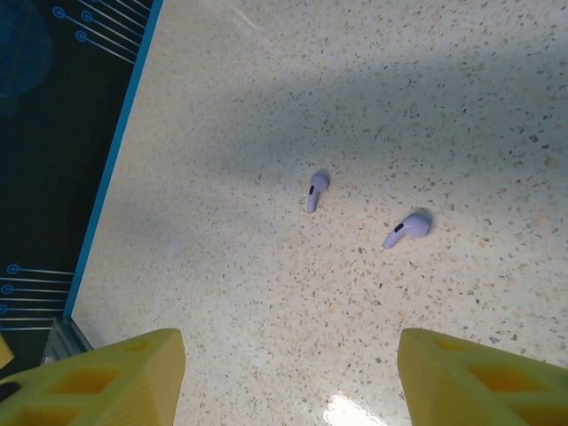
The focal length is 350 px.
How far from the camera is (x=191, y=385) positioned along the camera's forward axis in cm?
34.8

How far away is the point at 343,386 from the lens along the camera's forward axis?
0.783ft

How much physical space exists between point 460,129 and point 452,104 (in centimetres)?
2.0

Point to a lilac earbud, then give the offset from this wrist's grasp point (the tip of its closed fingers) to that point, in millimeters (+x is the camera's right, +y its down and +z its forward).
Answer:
[317, 190], offset (24, -55, 185)

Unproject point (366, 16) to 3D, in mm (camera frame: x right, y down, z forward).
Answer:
(69, -170, 293)

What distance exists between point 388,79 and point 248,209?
0.17 metres

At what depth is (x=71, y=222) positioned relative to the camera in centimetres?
65.7

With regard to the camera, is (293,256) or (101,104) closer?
(293,256)

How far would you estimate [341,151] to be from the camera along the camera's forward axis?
282mm

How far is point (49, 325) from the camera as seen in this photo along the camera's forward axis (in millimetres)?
661

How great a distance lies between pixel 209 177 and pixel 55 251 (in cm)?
43.7

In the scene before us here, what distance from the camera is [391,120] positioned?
257mm

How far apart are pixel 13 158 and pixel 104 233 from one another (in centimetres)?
19.8

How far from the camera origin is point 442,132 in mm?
229

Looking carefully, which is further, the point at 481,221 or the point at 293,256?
the point at 293,256

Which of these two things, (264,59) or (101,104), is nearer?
(264,59)

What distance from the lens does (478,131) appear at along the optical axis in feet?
0.70

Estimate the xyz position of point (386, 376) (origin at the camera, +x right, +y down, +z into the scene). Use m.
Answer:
(0.065, 0.102, 0.220)
